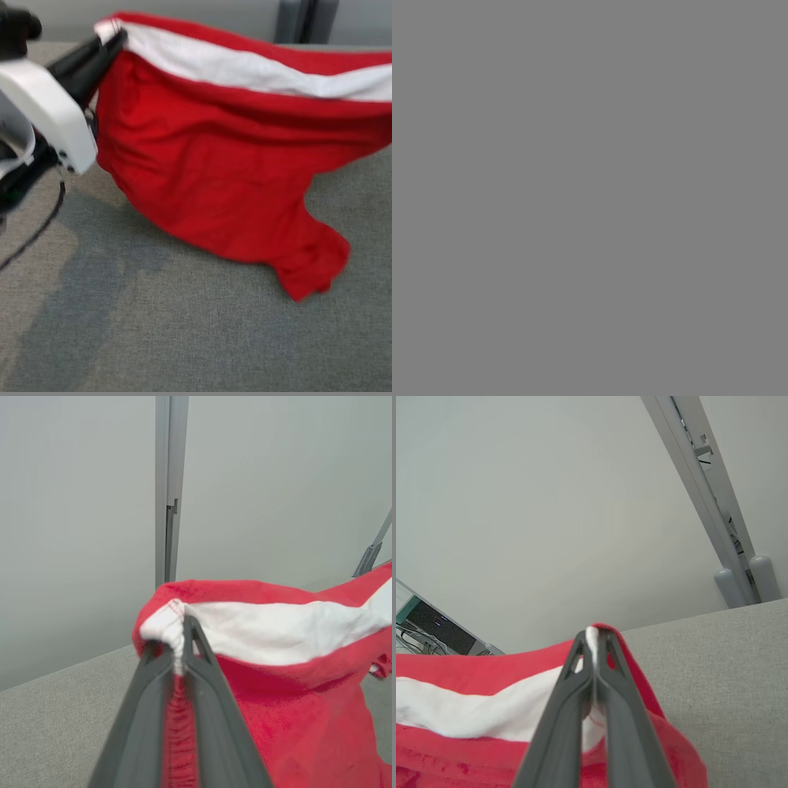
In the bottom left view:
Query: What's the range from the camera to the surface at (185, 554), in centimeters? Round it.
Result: 72
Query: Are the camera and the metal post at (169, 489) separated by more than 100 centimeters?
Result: nope
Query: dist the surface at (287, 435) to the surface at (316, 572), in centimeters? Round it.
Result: 59
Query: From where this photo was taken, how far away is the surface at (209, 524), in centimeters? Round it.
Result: 71
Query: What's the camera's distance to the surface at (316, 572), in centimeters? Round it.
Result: 111
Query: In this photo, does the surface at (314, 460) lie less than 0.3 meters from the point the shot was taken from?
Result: nope
